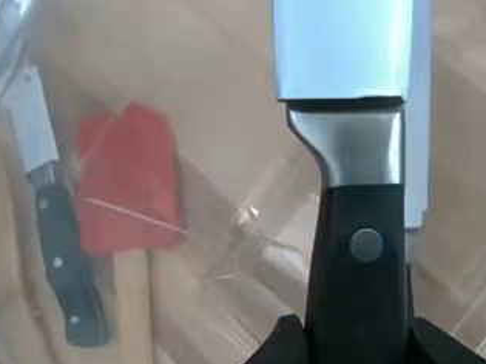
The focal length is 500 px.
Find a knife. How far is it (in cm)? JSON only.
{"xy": [67, 259], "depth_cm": 29.6}
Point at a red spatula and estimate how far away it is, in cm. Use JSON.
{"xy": [128, 215], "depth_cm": 28.7}
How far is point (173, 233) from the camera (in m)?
0.279
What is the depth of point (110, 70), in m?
0.299
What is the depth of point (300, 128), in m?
0.089
